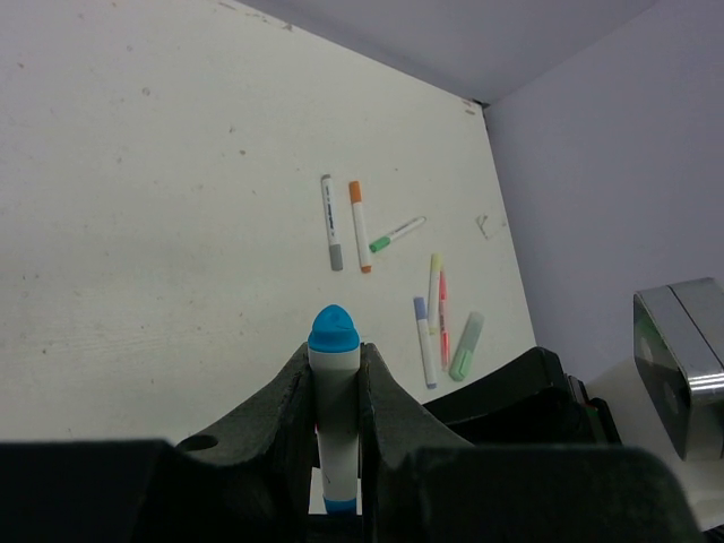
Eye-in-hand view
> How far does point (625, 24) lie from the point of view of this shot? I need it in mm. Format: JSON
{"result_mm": 739}
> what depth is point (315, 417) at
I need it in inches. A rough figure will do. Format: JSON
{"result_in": 5}
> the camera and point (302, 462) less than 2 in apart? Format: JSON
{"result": false}
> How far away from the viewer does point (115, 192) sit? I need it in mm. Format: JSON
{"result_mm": 391}
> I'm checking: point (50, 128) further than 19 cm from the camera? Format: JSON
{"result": true}
